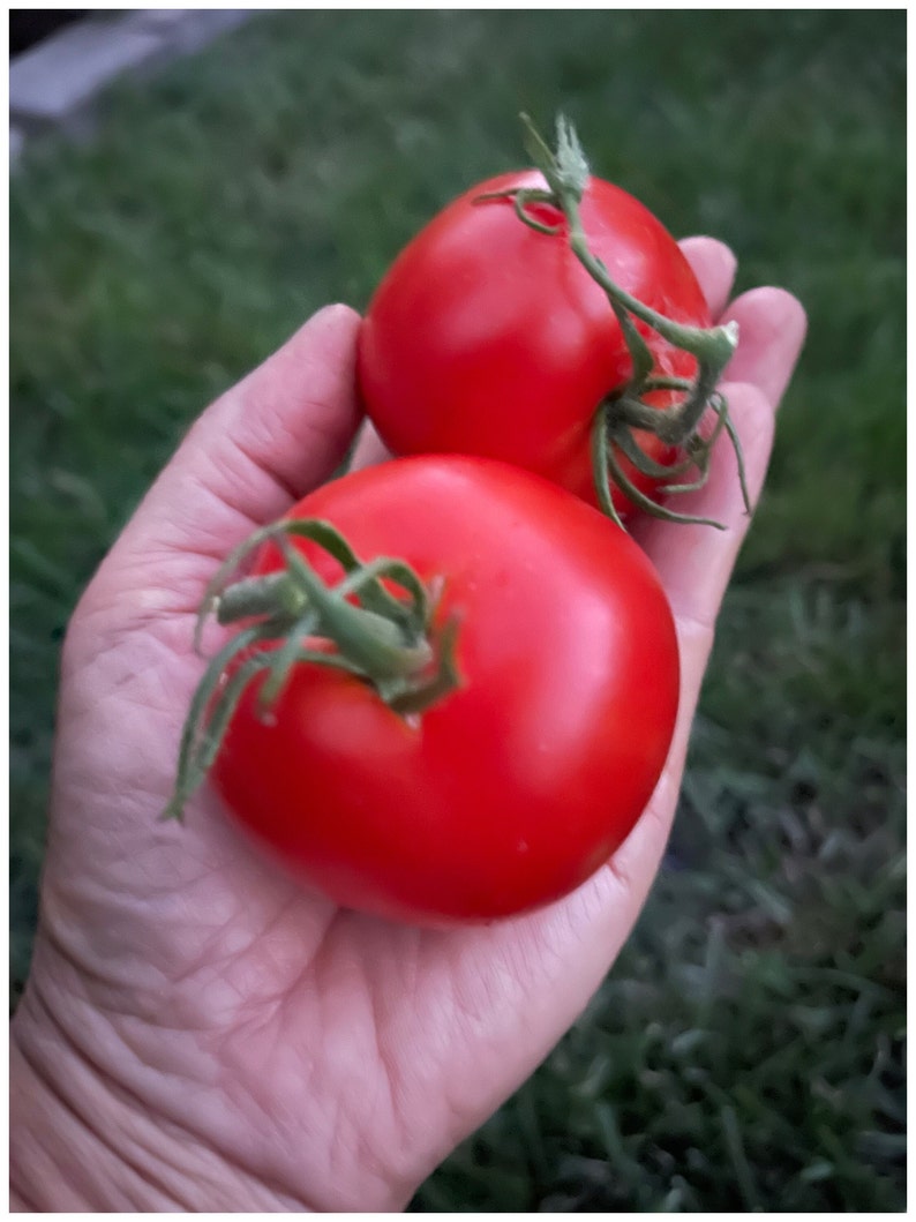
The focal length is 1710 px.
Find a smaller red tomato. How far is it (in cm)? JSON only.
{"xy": [520, 331], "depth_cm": 27.4}
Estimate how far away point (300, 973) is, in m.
0.300
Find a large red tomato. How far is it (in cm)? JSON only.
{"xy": [483, 739], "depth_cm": 23.7}
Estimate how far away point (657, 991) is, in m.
0.351
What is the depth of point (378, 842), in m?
0.242
